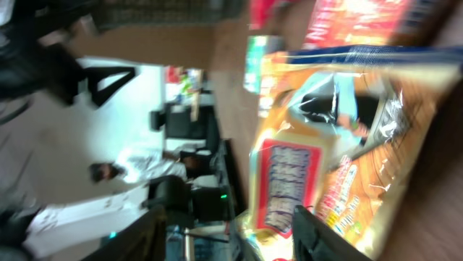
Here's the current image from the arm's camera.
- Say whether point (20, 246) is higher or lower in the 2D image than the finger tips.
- Lower
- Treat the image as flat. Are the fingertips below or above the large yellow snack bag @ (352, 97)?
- Below
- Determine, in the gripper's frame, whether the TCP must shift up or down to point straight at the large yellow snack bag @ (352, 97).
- Up
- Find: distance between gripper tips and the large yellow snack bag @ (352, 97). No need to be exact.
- Roughly 9 centimetres
